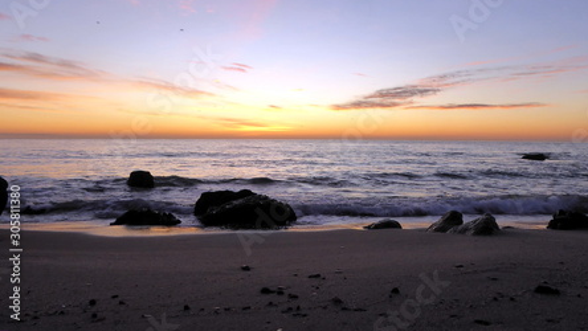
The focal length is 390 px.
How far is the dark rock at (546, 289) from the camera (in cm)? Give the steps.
Edge pixels: (533, 288), (560, 291)
Physical size ≈ 29.5 cm
Size in the image = sqrt((560 - 533)^2 + (291 - 288)^2) = 27 px
Depth = focal length * physical size / size in the image = 390 * 29.5 / 27 = 426.1 cm
